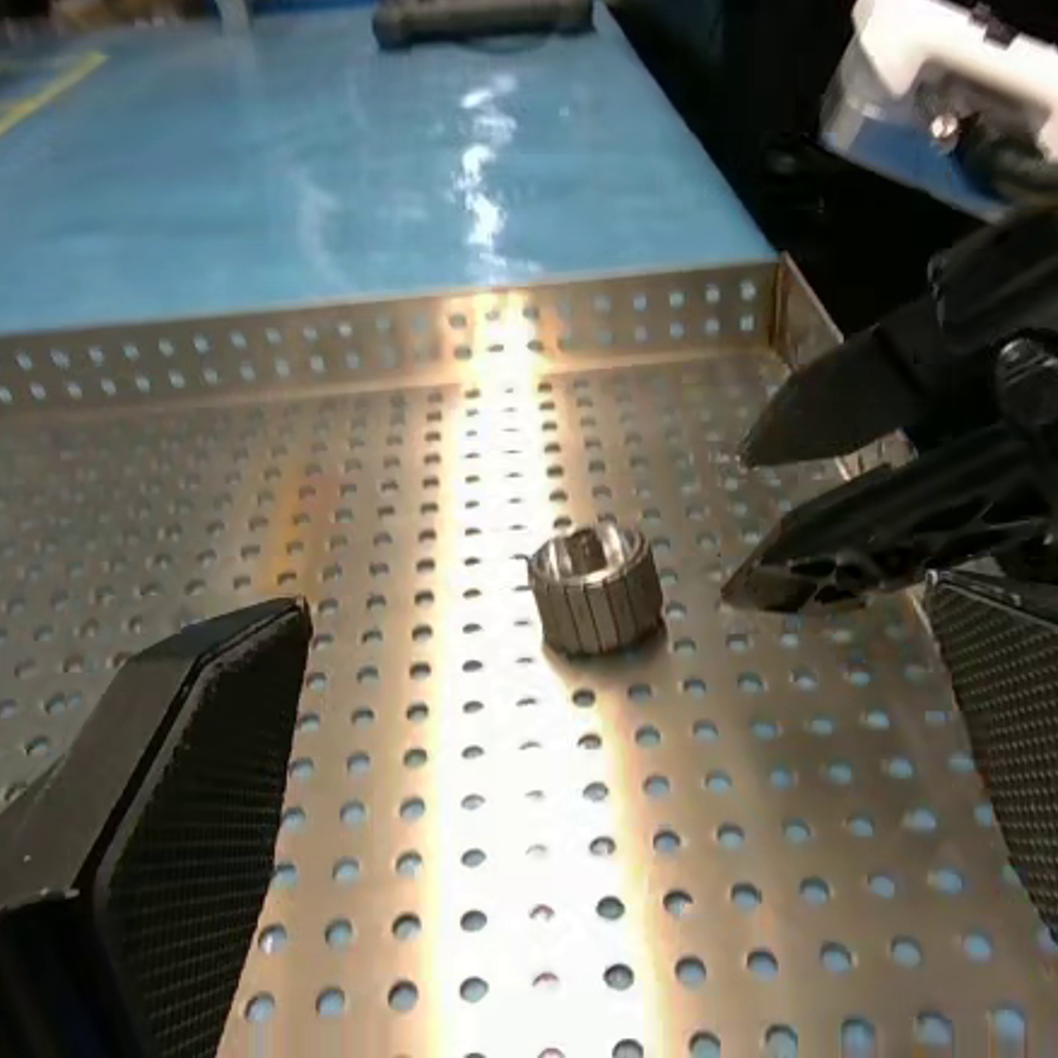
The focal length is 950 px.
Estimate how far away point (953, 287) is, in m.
0.186
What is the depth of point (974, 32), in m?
0.163
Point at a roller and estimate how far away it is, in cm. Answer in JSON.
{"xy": [598, 589], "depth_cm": 24.5}
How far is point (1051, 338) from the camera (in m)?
0.166
